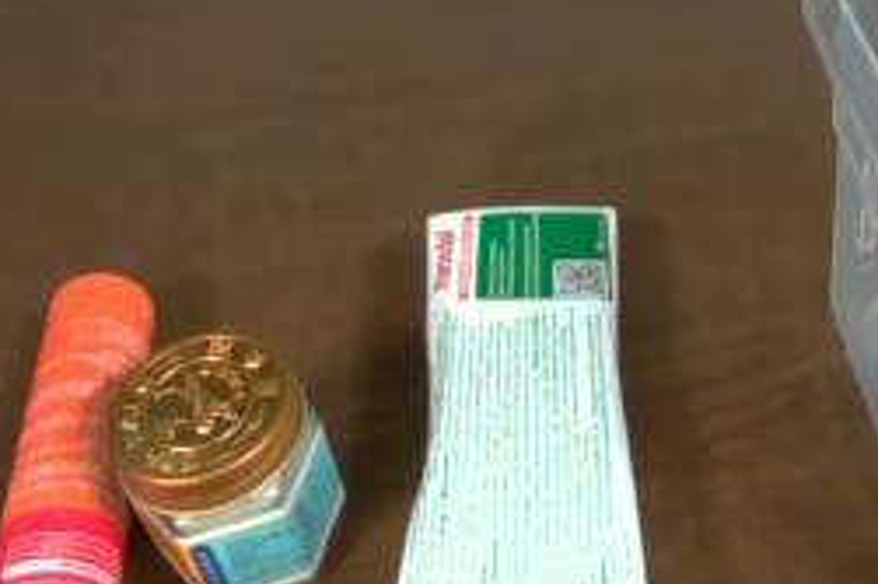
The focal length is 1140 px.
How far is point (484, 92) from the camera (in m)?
0.39
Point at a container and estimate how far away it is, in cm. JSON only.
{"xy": [229, 470], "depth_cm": 23.0}
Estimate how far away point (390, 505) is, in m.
0.27
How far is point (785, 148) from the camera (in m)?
0.36
